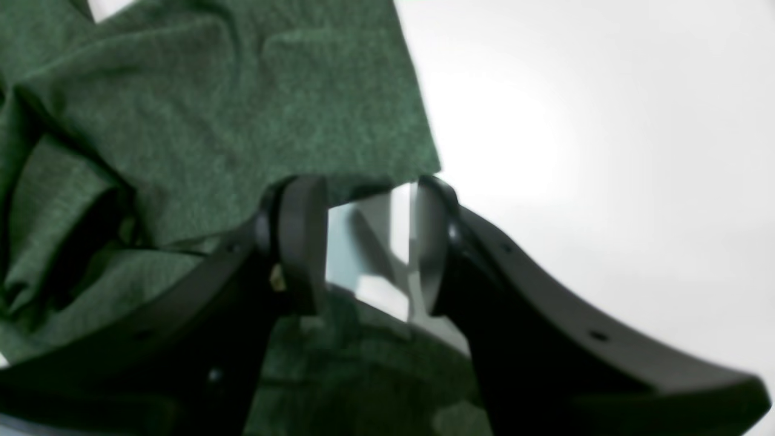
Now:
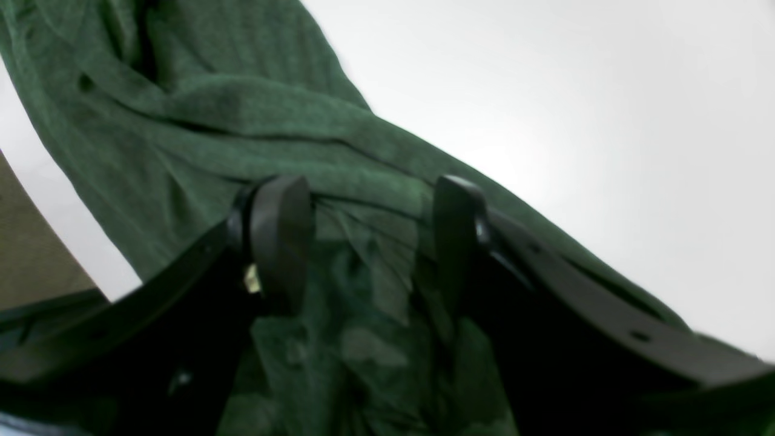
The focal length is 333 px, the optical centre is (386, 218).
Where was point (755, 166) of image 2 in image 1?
[768, 315]
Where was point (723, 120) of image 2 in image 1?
[730, 263]
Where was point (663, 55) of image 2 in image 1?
[653, 186]
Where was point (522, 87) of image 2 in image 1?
hidden
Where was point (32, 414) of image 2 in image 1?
on the gripper
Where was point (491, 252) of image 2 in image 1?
on the gripper
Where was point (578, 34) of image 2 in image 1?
[542, 165]
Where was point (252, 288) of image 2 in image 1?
on the gripper
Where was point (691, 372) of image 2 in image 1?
on the gripper
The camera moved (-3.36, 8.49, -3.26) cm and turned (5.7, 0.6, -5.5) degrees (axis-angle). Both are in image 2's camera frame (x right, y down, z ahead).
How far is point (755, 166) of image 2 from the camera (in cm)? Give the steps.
Match in image 1: (768, 315)
Lens distortion: too large to triangulate
Estimated depth ≈ 14.9 cm
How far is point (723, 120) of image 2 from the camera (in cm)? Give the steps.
Match in image 1: (730, 263)
Lens distortion: small
With the camera's turn undone = (730, 263) rotated by (-5.7, -0.6, 5.5) degrees = (723, 330)
Disparity in y = 330 − 120 = 210 px
Pixels from centre = 330 − 218 = 112 px
Depth = (focal length × move down − pixels from centre × move ahead) ÷ disparity = (333 × 8.49 − 112 × (-3.26)) ÷ 210 = (2827.17 − (-365.12)) ÷ 210 = 3192.29 ÷ 210 = 15.2 cm
